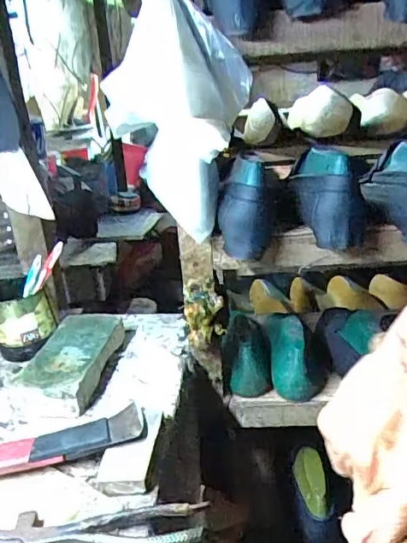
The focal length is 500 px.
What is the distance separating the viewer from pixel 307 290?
120.7 centimetres

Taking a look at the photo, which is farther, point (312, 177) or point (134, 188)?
point (134, 188)

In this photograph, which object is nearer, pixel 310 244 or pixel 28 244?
pixel 310 244

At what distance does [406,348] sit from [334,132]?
0.732m

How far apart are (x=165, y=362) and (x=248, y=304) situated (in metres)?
0.653

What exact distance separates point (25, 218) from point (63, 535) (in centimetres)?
50.8

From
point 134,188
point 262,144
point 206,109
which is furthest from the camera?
point 134,188

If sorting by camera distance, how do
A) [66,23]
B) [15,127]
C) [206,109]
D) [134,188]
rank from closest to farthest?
[206,109] → [15,127] → [134,188] → [66,23]

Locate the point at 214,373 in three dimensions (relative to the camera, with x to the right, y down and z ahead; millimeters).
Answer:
(15, 146, 716)

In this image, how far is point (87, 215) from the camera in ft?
3.787

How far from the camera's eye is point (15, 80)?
735 mm

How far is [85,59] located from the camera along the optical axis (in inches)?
81.60

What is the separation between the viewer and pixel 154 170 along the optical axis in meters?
0.600

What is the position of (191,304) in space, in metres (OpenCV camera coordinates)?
(-0.015, 0.043, 0.645)

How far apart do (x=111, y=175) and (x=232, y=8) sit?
0.896m

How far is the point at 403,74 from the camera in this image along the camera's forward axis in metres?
1.402

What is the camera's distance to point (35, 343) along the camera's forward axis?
701mm

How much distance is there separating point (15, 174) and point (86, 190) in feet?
1.262

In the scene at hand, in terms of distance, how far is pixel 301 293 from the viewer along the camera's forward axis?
1.215 meters

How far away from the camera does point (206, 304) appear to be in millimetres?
651

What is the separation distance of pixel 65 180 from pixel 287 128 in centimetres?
54.2

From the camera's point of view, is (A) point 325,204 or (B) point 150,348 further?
(B) point 150,348

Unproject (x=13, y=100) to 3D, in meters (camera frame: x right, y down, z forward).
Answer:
(-0.273, -0.245, 0.738)
